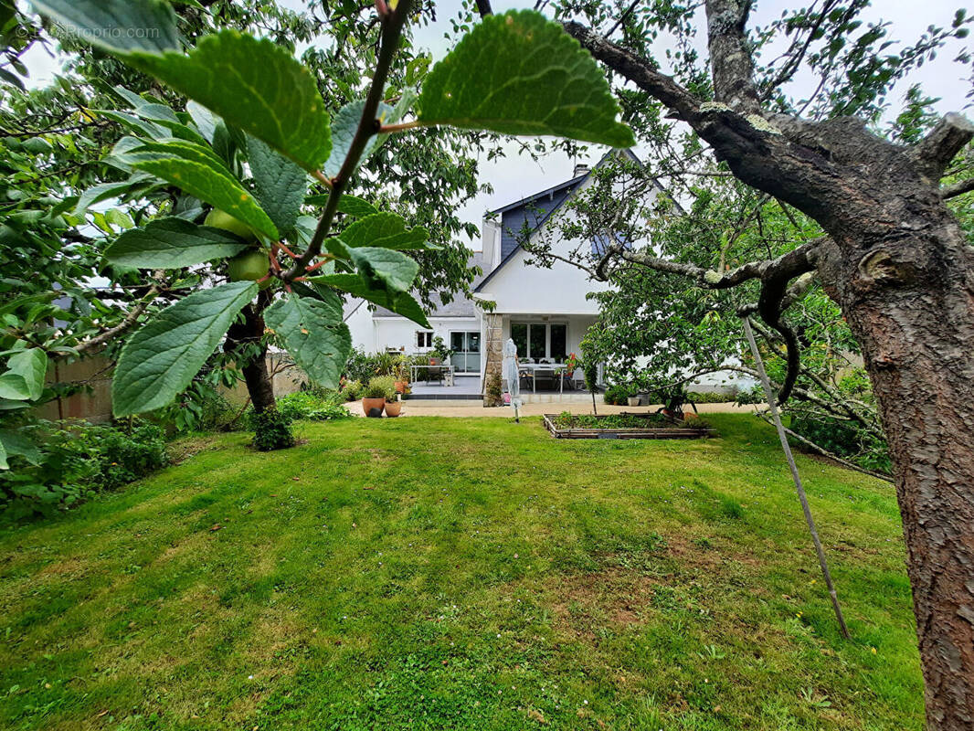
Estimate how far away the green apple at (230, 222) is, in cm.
48.5
